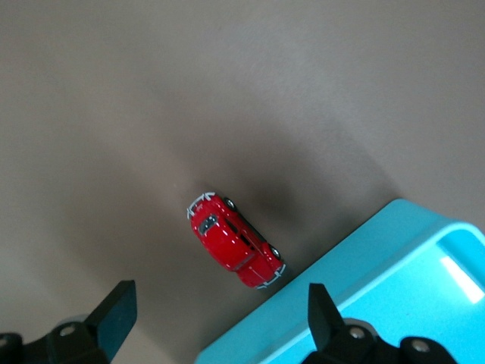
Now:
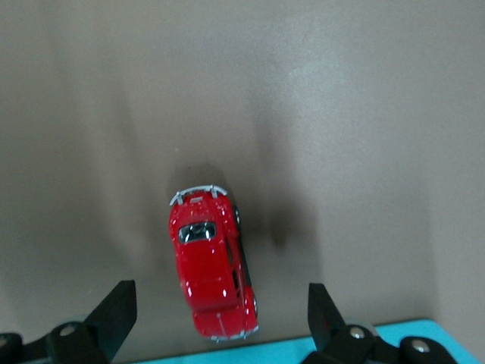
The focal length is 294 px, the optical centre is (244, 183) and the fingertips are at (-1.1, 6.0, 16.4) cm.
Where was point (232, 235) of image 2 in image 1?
[230, 216]
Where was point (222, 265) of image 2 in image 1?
[231, 236]
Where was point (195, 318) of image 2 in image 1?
[241, 277]
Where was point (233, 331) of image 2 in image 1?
[269, 275]
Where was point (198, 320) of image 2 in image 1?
[242, 278]
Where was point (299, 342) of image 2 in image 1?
[319, 261]
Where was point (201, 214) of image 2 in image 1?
[204, 212]
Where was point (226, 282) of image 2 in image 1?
[240, 245]
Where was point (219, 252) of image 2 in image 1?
[226, 230]
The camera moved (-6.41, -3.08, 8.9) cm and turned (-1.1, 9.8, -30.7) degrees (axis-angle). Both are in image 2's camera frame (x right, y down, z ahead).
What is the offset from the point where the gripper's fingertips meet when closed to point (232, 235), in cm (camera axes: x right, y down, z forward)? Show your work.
Match in image 1: (230, 216)
Lens distortion: small
With the camera's turn undone = (230, 216) rotated by (1.1, -9.8, 30.7) degrees = (167, 186)
Shift in x = 167 - 232 = -65 px
Pixels from centre = 167 - 244 = -77 px
Depth = (focal length * move right - pixels from centre * move ahead) / shift = (294 * (-6.41) - (-77) * 8.9) / (-65) = (-1884.54 - (-685.3)) / (-65) = -1199.24 / (-65) = 18.4 cm
Right of the camera = (x - centre x) * depth / focal length = (232 - 244) * 18.4 / 294 = -0.8 cm
Down from the camera = (y - centre y) * depth / focal length = (235 - 183) * 18.4 / 294 = 3.3 cm
Offset = (right, down, depth) - fingertips = (-0.8, 3.3, 18.4) - (-1.1, 6.0, 16.4) = (0.3, -2.7, 2.0) cm
Between the fingers? no
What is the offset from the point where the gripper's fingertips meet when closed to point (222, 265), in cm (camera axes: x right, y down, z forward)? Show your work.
Match in image 1: (231, 236)
Lens distortion: small
With the camera's turn undone = (231, 236) rotated by (1.1, -9.8, 30.7) degrees = (157, 204)
Shift in x = 157 - 222 = -65 px
Pixels from centre = 157 - 244 = -87 px
Depth = (focal length * move right - pixels from centre * move ahead) / shift = (294 * (-6.41) - (-87) * 8.9) / (-65) = (-1884.54 - (-774.3)) / (-65) = -1110.24 / (-65) = 17.1 cm
Right of the camera = (x - centre x) * depth / focal length = (222 - 244) * 17.1 / 294 = -1.3 cm
Down from the camera = (y - centre y) * depth / focal length = (265 - 183) * 17.1 / 294 = 4.8 cm
Offset = (right, down, depth) - fingertips = (-1.3, 4.8, 17.1) - (-1.1, 6.0, 16.4) = (-0.2, -1.2, 0.7) cm
Between the fingers? maybe
